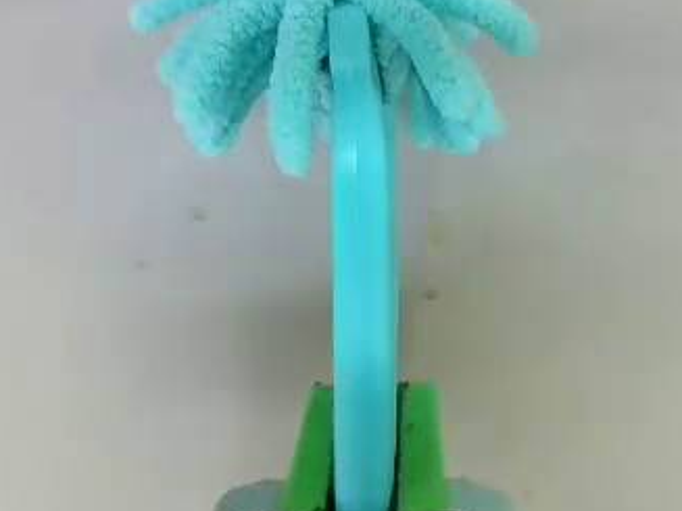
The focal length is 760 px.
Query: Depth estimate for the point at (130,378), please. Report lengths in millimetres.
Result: 256 mm from the camera.
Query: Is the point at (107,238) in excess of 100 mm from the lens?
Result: yep
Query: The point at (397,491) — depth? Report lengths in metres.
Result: 0.119 m from the camera.
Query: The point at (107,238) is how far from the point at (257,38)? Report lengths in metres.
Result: Close to 0.140 m.
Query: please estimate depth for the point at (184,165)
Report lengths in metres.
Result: Looks like 0.240 m.
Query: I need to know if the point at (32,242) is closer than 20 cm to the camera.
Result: nope
